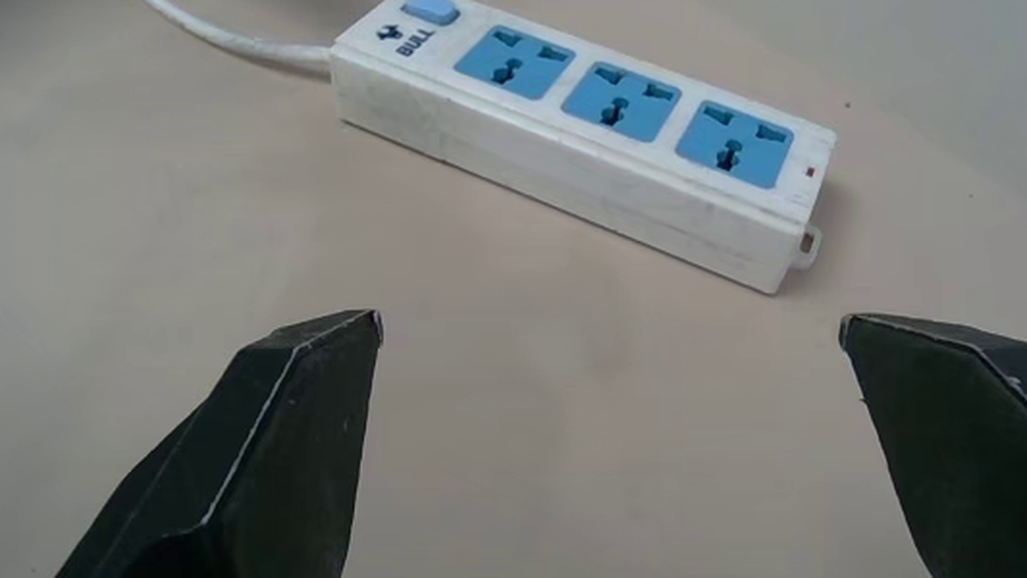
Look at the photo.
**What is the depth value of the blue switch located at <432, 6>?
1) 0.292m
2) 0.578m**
1

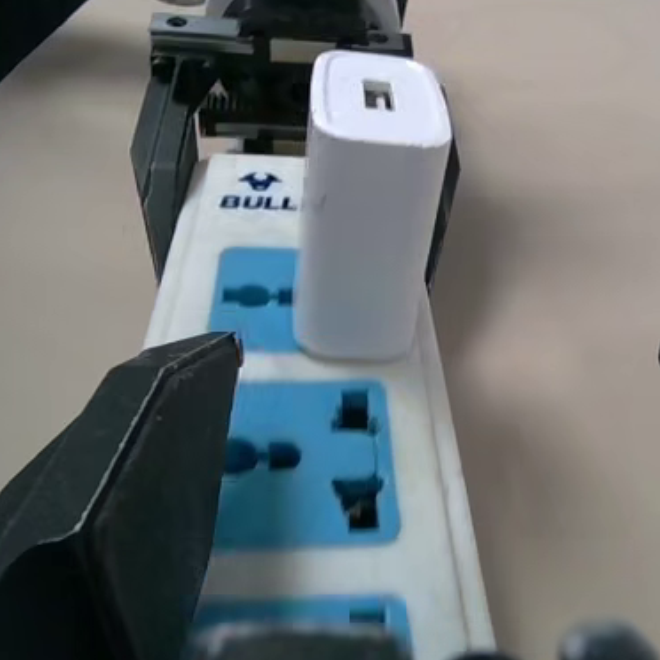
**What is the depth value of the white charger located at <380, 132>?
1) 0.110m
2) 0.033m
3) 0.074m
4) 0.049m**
1

